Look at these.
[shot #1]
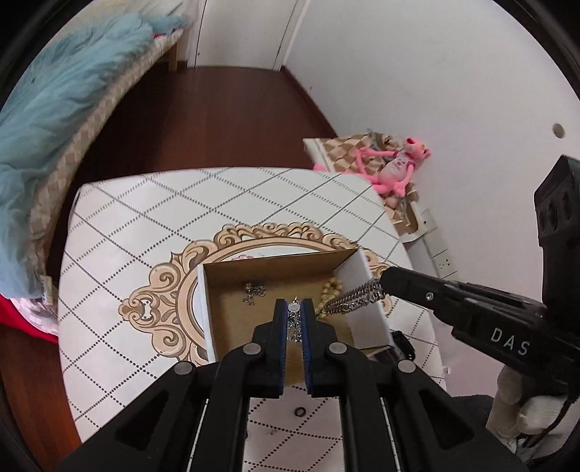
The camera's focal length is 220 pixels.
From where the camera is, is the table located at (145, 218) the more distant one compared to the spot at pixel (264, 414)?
Yes
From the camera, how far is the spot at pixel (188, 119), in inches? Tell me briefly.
The spot at pixel (188, 119) sits 40.7 inches from the camera.
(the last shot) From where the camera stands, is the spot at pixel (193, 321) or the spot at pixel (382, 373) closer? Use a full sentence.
Of the spot at pixel (193, 321) and the spot at pixel (382, 373), the lower depth value goes to the spot at pixel (382, 373).
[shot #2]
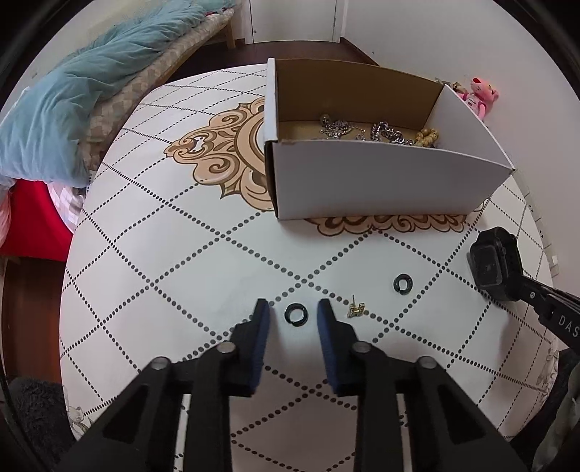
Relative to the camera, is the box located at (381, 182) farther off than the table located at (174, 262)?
No
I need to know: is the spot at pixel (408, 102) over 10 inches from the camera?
No
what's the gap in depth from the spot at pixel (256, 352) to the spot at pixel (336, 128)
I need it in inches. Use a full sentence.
Along the optical axis, the spot at pixel (336, 128) lies beyond the spot at pixel (256, 352) by 4.3 inches.
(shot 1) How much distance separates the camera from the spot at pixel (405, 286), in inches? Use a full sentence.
The estimated depth of the spot at pixel (405, 286) from the camera is 4.9 inches.
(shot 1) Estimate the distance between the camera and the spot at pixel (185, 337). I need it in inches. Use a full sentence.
From the lens, the spot at pixel (185, 337) is about 8.4 inches away.
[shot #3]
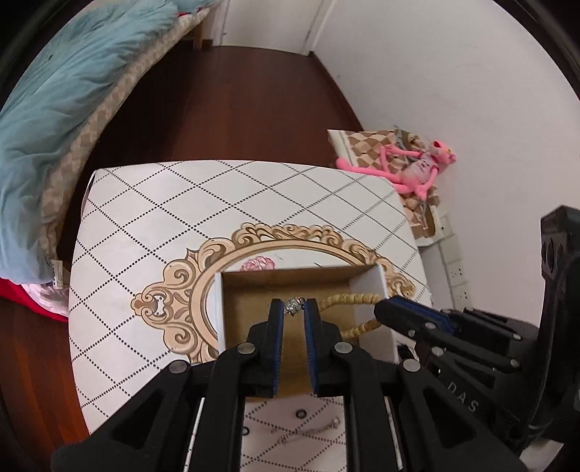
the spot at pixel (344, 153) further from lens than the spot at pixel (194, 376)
Yes
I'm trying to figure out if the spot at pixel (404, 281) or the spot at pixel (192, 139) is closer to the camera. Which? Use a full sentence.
Between the spot at pixel (404, 281) and the spot at pixel (192, 139), the one more in the foreground is the spot at pixel (404, 281).
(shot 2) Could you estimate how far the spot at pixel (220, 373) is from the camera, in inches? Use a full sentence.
The camera sees the spot at pixel (220, 373) at a depth of 2.5 inches.
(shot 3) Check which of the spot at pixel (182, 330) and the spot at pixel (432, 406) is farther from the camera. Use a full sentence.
Of the spot at pixel (182, 330) and the spot at pixel (432, 406), the one farther from the camera is the spot at pixel (182, 330).
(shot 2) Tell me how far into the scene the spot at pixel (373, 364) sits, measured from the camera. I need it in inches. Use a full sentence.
The spot at pixel (373, 364) has a depth from the camera of 2.7 inches.
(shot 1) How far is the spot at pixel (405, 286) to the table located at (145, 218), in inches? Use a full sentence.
The distance of the spot at pixel (405, 286) from the table located at (145, 218) is about 12.3 inches.
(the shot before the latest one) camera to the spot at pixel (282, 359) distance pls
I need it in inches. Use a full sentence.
Looking through the camera, the spot at pixel (282, 359) is about 4.6 inches away.
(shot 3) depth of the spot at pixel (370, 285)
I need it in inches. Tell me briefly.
The spot at pixel (370, 285) sits 9.9 inches from the camera.
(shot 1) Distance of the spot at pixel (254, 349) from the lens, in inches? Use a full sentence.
The range from the camera to the spot at pixel (254, 349) is 3.1 inches.
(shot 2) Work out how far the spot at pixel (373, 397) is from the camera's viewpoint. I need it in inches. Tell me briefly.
The depth of the spot at pixel (373, 397) is 2.1 inches.
